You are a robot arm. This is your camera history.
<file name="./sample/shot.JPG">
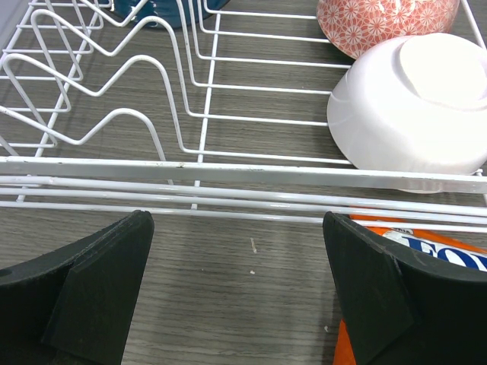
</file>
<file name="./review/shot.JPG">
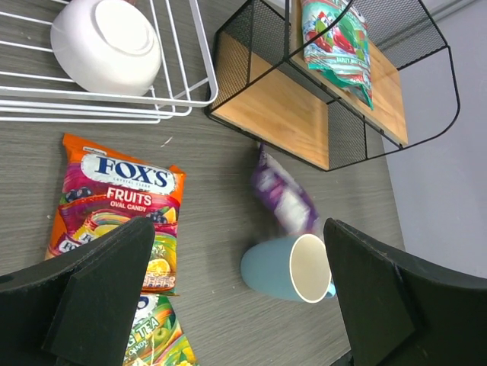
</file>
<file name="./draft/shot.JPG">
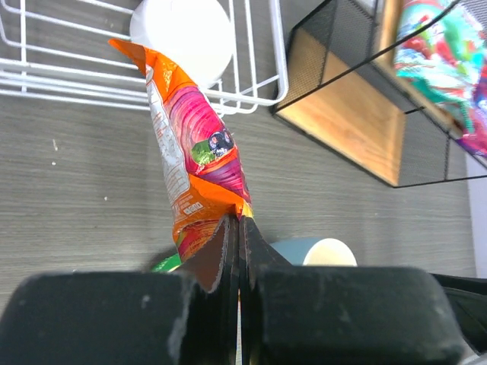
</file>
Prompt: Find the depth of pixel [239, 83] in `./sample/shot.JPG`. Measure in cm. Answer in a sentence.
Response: It's 26.1 cm away.

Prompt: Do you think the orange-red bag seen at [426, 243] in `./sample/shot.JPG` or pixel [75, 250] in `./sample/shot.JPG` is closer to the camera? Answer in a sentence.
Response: It looks like pixel [75, 250] in `./sample/shot.JPG` is nearer.

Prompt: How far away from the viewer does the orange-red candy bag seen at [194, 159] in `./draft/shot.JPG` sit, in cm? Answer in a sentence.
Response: It's 14.2 cm away.

